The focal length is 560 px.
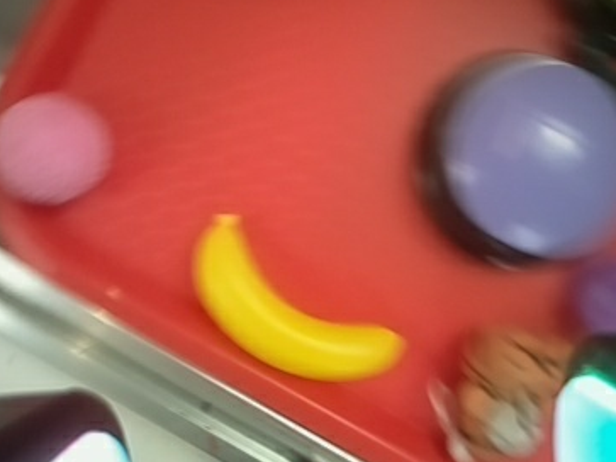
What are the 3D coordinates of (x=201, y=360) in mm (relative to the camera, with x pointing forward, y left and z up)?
(237, 45, -54)

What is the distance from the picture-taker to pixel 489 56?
248 millimetres

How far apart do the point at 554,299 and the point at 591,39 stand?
0.399 ft

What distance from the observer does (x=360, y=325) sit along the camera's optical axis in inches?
9.71

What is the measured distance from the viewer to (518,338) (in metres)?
0.237

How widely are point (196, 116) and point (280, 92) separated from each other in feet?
0.126

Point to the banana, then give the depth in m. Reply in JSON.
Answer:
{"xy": [280, 313], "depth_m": 0.229}

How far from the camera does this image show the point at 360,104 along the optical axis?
24.7cm

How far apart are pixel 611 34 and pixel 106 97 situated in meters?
0.227

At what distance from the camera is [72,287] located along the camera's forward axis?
0.234 metres

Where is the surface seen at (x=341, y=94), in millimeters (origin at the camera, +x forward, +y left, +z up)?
(247, -15, 60)

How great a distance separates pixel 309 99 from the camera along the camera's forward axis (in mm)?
246

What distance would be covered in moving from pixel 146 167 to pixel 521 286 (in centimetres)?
17.5

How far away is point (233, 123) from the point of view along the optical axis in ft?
0.808

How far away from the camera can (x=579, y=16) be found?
0.244 metres
